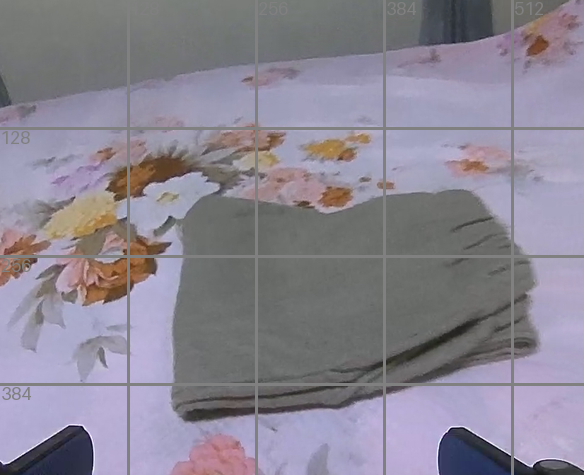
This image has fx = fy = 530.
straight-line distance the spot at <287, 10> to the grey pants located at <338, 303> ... 172.6 cm
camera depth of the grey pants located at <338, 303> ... 42.7 cm
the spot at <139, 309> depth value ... 49.3 cm
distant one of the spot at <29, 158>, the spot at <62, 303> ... The spot at <29, 158>
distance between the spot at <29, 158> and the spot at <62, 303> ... 50.7 cm
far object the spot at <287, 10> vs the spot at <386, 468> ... The spot at <287, 10>
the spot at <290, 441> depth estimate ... 35.0 cm
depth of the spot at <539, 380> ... 38.3 cm
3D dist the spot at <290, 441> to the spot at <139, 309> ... 21.8 cm
